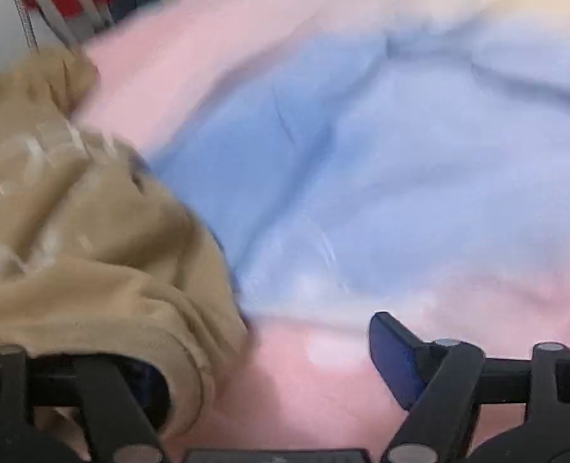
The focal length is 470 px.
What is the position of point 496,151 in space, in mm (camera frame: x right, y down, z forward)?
(105, -39, 215)

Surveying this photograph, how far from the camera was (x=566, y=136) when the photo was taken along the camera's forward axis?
0.673ft

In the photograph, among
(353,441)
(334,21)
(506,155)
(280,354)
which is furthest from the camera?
(334,21)

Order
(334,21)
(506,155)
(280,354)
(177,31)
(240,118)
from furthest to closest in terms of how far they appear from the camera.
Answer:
(177,31) > (334,21) > (240,118) > (506,155) > (280,354)

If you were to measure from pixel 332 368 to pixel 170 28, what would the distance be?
413 millimetres

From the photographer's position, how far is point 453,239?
0.626ft

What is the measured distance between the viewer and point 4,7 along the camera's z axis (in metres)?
1.35

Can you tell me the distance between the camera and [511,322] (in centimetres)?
15.6

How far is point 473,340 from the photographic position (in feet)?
0.52

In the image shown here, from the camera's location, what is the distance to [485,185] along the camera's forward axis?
20.3cm

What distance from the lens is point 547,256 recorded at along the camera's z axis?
168 millimetres

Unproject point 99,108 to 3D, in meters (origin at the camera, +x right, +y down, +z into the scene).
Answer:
(-0.169, -0.111, 0.394)

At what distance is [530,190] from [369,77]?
0.14m

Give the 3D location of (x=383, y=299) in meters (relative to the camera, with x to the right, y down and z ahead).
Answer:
(0.039, 0.027, 0.183)

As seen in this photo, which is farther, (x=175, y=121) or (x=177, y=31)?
(x=177, y=31)

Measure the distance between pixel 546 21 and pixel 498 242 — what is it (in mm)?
207

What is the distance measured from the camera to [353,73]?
30.2 cm

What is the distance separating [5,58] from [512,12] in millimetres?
1757

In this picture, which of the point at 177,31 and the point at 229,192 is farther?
the point at 177,31

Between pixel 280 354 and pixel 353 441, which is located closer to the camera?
pixel 353 441

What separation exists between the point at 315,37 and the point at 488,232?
23.8cm

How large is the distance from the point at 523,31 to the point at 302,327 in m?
0.25

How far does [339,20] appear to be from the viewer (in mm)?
363
